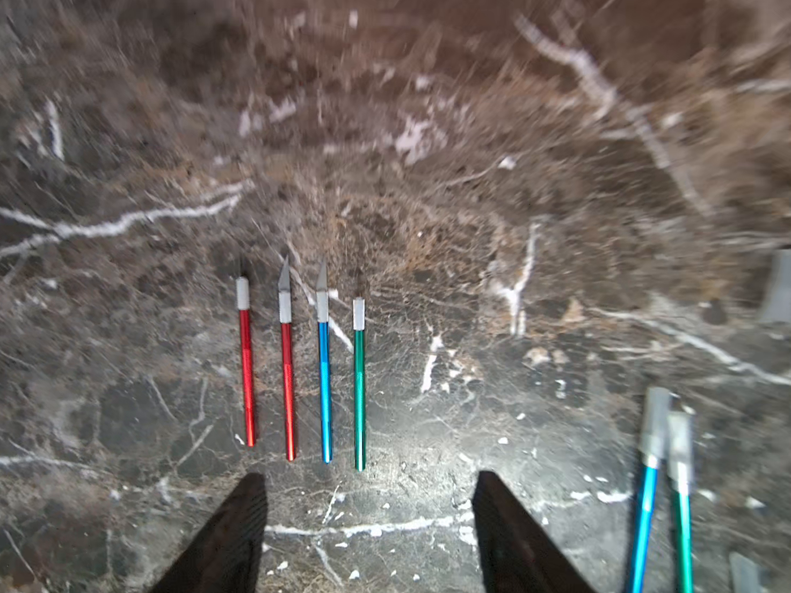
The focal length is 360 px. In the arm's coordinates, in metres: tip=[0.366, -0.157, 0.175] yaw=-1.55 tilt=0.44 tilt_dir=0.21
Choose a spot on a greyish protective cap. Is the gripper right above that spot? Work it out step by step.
Greyish protective cap: at (657, 397)
Where the gripper would land: (388, 354)
Offset right in the picture ≈ 0.172 m
Offset up in the picture ≈ -0.021 m
Picture right, in the arm's axes = (cos(yaw), sin(yaw)) = (cos(-1.55), sin(-1.55)) = (0.021, -1.000)
Picture up, in the arm's axes = (-sin(yaw), cos(yaw)) = (1.000, 0.021)
Move = offset right × picture right + offset up × picture up = 0.172 × (0.021, -1.000) + (-0.021) × (1.000, 0.021) = (-0.017, -0.172) m
Target = tip + move = (0.366, -0.157) + (-0.017, -0.172) = (0.349, -0.329) m
Length of the move = √((-0.017)² + (-0.172)²) = 0.173 m
Lined up (within 0.02 m)? 0.173 ≥ 0.02, so no
